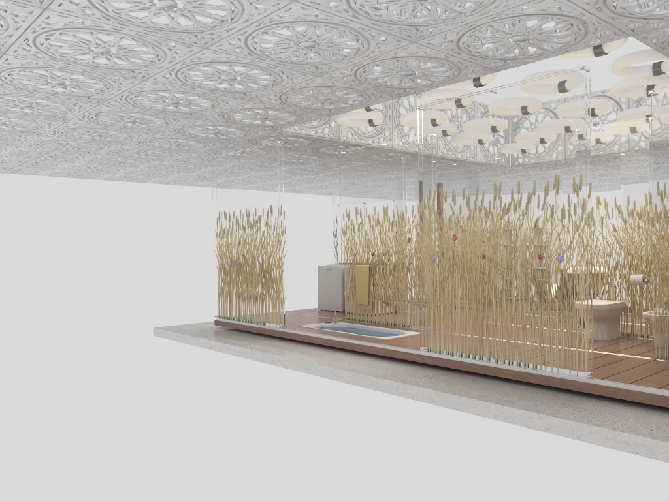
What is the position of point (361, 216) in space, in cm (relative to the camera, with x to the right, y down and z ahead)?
(40, -51, 858)

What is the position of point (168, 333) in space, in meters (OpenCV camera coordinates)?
(-2.61, 1.30, 9.10)

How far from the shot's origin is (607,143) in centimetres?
712

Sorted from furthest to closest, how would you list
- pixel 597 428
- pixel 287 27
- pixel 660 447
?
pixel 287 27
pixel 597 428
pixel 660 447

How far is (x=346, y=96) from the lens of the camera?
6.43m

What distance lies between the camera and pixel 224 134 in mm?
8433

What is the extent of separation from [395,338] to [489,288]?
1.88 metres

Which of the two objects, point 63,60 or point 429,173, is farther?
point 429,173

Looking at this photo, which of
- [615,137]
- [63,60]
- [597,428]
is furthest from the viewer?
[615,137]

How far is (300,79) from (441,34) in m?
1.68

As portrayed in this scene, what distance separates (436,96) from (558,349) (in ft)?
12.1

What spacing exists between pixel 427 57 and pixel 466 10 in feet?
3.33

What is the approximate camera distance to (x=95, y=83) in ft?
19.1

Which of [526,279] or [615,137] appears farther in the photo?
[615,137]

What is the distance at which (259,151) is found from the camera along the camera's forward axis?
8.35 metres

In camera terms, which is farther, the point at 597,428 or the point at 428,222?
the point at 428,222

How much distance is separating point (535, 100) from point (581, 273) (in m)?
1.58

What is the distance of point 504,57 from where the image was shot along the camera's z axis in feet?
16.9

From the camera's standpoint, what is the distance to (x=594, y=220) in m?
7.26

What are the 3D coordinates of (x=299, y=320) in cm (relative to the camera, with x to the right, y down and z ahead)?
(-54, 108, 892)

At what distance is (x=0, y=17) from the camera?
415cm

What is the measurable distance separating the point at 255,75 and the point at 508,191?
2649mm

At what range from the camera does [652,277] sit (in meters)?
5.59
